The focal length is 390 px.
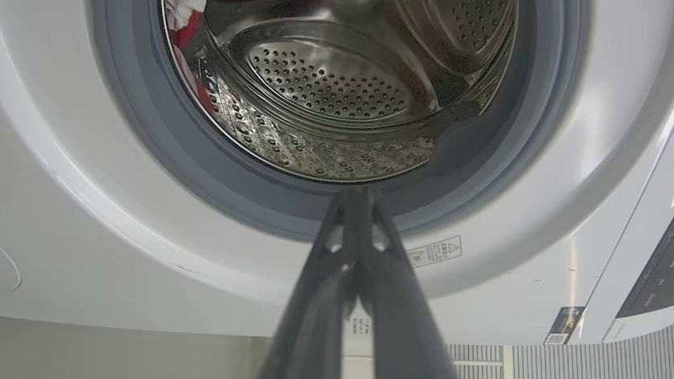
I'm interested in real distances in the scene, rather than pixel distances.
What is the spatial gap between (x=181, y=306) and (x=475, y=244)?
314mm

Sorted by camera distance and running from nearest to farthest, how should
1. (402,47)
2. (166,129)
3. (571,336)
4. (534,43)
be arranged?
(534,43) < (166,129) < (571,336) < (402,47)

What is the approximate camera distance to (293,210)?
382 mm

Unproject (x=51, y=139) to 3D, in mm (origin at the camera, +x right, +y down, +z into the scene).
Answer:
(-240, -43, 341)

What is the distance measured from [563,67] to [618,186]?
0.111 metres

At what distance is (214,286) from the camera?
0.410 metres

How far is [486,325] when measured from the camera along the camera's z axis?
41.0 centimetres

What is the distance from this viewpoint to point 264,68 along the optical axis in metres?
0.706

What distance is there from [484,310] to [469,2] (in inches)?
17.40

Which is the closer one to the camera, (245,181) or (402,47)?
(245,181)

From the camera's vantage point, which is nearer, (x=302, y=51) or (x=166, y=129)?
(x=166, y=129)

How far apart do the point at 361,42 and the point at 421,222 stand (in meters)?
0.410

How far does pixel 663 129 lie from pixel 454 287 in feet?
0.729

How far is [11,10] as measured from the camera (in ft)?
0.936

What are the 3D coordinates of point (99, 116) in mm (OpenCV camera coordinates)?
(-195, -60, 334)

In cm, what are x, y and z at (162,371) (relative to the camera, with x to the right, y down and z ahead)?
(-42.1, 43.9, 98.6)

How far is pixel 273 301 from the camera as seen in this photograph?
1.373 feet

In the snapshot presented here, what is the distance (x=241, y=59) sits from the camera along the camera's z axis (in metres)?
0.697

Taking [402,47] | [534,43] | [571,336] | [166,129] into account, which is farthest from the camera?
[402,47]

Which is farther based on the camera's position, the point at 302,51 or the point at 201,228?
the point at 302,51

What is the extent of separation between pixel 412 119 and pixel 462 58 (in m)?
0.152

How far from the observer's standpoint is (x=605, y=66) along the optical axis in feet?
0.868

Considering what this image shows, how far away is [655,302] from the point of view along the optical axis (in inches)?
15.27
